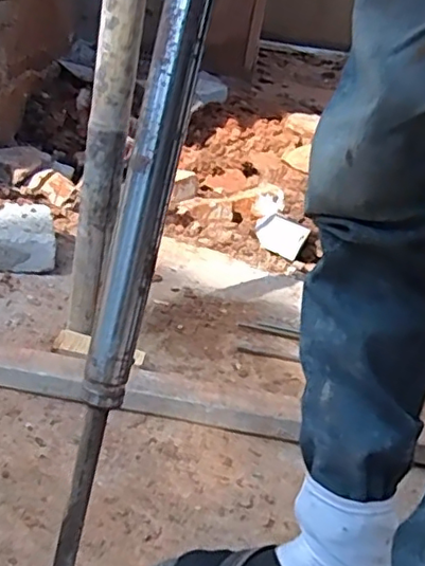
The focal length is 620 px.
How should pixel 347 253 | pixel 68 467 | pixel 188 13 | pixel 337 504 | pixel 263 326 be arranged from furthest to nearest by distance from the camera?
pixel 263 326 > pixel 68 467 > pixel 337 504 > pixel 347 253 > pixel 188 13

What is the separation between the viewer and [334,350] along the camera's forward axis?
1.847 ft

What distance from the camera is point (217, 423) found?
93.0 cm

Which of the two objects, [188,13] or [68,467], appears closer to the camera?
[188,13]

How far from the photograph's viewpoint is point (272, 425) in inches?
36.61

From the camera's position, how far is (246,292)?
1.354 metres

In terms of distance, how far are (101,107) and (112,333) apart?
612mm

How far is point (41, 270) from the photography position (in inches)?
49.13

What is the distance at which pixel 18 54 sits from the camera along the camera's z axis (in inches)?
74.93

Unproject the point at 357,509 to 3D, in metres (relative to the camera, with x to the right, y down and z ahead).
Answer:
(0.131, 0.210, 0.614)

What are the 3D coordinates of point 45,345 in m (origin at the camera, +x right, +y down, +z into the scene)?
(-0.289, 0.106, 1.037)

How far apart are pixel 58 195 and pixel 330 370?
125.3 cm

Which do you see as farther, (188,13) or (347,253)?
(347,253)

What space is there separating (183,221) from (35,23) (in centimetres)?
99.3

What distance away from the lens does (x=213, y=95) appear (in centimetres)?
262.2

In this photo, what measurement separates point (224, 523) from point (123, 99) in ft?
1.896

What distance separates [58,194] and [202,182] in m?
0.454

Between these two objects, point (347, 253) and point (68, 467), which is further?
point (68, 467)

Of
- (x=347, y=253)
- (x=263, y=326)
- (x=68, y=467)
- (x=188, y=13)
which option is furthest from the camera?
(x=263, y=326)

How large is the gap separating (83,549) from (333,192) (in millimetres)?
490

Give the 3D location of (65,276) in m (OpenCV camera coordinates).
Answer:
(-0.310, -0.015, 1.260)

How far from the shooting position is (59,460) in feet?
2.672

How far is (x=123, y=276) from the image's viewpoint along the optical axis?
0.325 meters
